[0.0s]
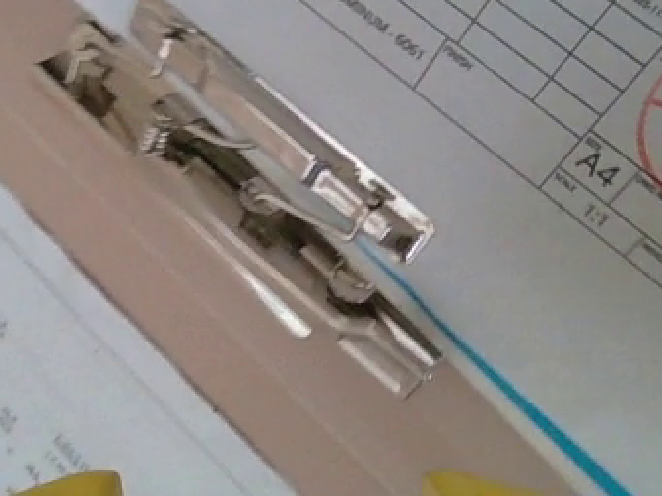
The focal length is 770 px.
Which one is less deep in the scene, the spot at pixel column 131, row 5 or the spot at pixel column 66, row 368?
That would be the spot at pixel column 131, row 5.

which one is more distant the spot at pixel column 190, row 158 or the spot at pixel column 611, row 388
Probably the spot at pixel column 190, row 158.

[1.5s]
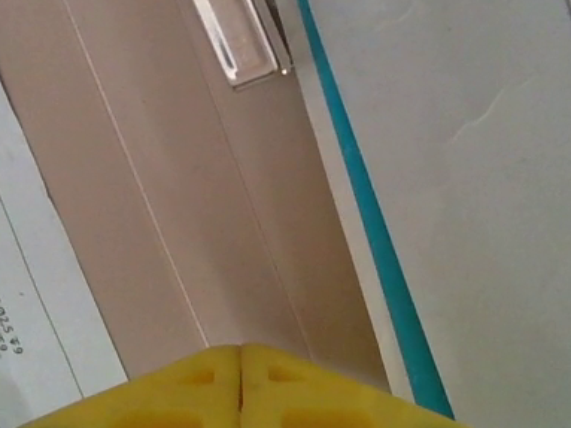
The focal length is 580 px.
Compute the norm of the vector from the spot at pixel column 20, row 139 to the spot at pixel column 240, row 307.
I get 5.3 cm.

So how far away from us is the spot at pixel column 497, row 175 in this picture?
Estimated at 8.6 cm.

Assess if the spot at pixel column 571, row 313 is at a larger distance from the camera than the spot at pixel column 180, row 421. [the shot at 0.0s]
no

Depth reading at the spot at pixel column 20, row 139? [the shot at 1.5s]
Somewhere near 10.8 cm.

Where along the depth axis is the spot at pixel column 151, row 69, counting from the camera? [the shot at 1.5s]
It's 9.5 cm away.

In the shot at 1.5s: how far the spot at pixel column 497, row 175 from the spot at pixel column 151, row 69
About 5.7 cm, straight-line.

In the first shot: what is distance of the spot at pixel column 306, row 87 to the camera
Maybe 14.1 cm.

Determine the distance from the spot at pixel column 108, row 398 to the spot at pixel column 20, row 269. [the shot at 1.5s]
5.8 cm or so.

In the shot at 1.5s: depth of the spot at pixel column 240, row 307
It's about 10.8 cm away.

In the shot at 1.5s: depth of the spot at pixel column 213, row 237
It's 10.4 cm away.

